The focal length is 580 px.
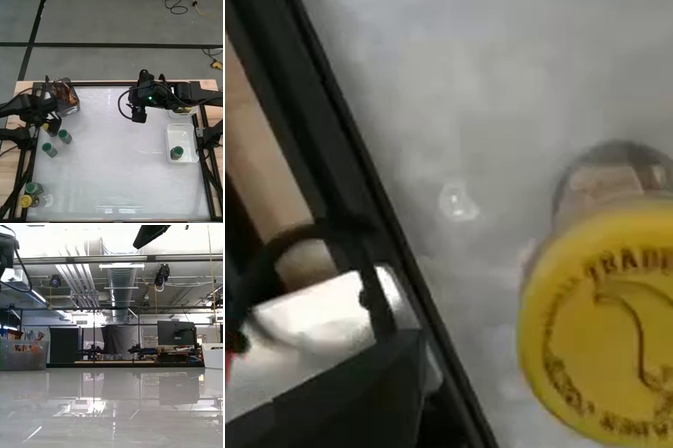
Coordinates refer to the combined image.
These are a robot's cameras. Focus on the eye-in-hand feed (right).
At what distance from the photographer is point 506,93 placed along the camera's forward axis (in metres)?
0.20

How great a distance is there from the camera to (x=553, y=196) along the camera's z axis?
0.677 ft

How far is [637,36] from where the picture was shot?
187 mm

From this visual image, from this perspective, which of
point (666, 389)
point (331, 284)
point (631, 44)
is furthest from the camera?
point (331, 284)

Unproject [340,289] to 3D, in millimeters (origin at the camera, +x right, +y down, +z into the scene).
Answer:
(-37, 23, 213)

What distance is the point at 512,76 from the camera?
0.657 feet

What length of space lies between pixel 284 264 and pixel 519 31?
120 mm

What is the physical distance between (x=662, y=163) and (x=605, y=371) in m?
0.09

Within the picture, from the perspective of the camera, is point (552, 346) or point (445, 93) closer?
point (552, 346)

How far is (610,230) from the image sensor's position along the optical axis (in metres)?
0.10

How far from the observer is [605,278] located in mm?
98

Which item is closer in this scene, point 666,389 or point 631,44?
point 666,389

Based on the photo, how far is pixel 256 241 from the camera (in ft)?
0.76

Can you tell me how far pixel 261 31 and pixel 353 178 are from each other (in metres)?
0.05

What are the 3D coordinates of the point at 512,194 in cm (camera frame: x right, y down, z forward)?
(2.4, -1.1, 21.0)

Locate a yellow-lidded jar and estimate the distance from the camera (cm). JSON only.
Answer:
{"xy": [648, 321], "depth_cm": 9.7}

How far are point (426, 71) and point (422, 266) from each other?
7.1 centimetres

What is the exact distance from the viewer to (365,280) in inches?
8.07
